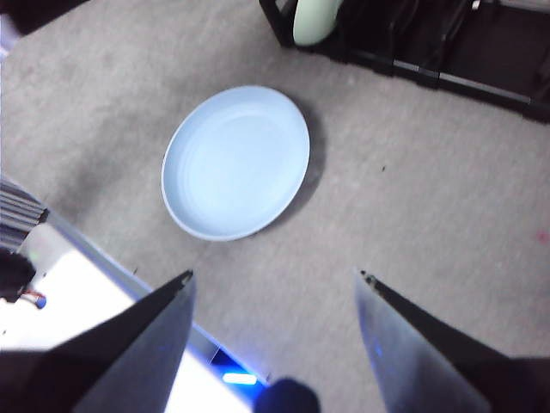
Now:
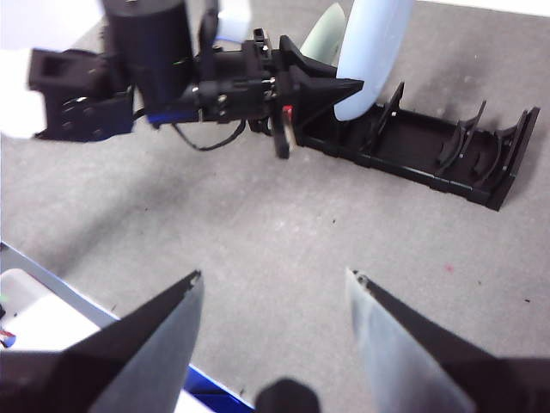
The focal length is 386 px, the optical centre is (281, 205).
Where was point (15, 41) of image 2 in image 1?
out of view
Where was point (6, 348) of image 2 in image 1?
[39, 309]
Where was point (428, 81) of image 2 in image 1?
out of view
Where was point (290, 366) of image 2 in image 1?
[323, 354]
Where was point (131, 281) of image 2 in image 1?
[150, 242]
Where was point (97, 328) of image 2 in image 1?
[120, 292]
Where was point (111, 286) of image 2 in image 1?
[131, 247]
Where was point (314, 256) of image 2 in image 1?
[357, 217]
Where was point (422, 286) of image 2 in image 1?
[502, 260]
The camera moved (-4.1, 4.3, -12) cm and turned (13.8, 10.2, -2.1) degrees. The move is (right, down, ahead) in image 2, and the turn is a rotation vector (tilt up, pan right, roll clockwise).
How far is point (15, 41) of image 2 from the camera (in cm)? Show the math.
Same point in image 1: out of view, so can't triangulate
Depth ≈ 80.9 cm
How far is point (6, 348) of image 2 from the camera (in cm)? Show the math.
Same point in image 1: (39, 309)
Lens distortion: small
With the camera's turn undone = (39, 309) rotated by (-13.8, -10.2, 2.1) degrees = (-113, 431)
Shift in x = -113 - 6 = -119 px
Pixels from centre = -113 - 281 = -394 px
Depth = (focal length × move right - pixels from centre × move ahead) / shift = (386 × (-4.1) - (-394) × (-12)) / (-119) = (-1582.6 - 4728) / (-119) = -6310.6 / (-119) = 53.0 cm
